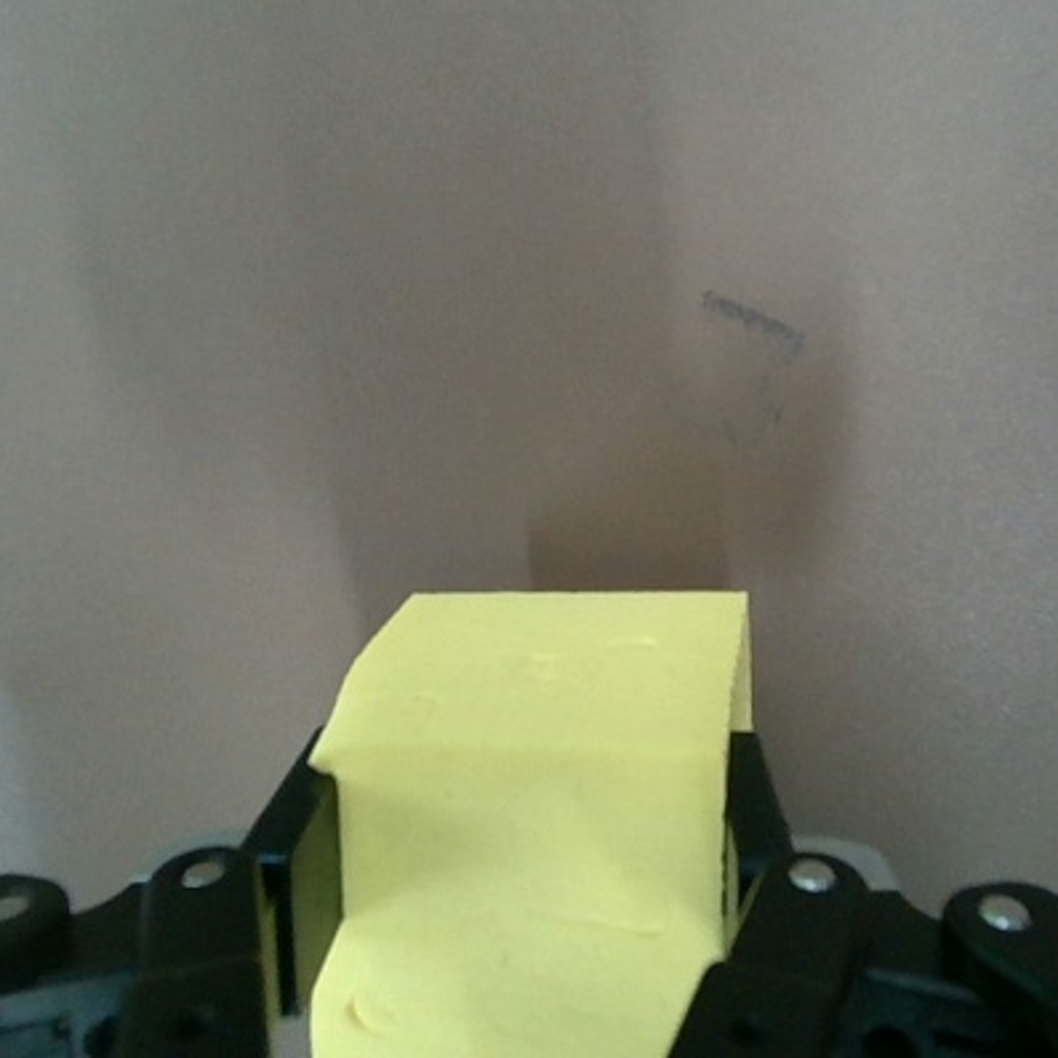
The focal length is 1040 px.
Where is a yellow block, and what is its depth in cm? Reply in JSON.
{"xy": [523, 750], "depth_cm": 13.8}
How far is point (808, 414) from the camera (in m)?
0.191
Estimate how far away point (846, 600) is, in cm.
19.5
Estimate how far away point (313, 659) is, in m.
0.219
